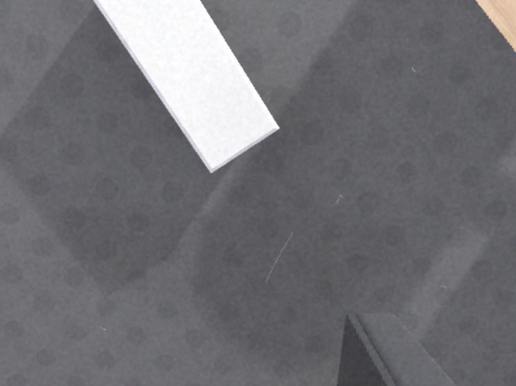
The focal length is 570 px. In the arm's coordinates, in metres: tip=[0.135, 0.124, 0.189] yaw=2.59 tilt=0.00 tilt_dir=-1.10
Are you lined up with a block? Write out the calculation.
Block: at (182, 53)
Going straight down, the gripper lands at: (163, 172)
Offset right in the picture ≈ 0.008 m
Offset up in the picture ≈ 0.051 m
Picture right, in the arm's axes = (cos(yaw), sin(yaw)) = (cos(2.59), sin(2.59)) = (-0.852, 0.524)
Picture up, in the arm's axes = (-sin(yaw), cos(yaw)) = (-0.524, -0.852)
Move = offset right · picture right + offset up · picture up = 0.008 · (-0.852, 0.524) + 0.051 · (-0.524, -0.852) = (-0.034, -0.039) m
Goal = tip + move = (0.135, 0.124) + (-0.034, -0.039) = (0.101, 0.085) m
Length of the move = √((-0.034)² + (-0.039)²) = 0.052 m
Lined up (within 0.02 m)? 0.052 ≥ 0.02, so no
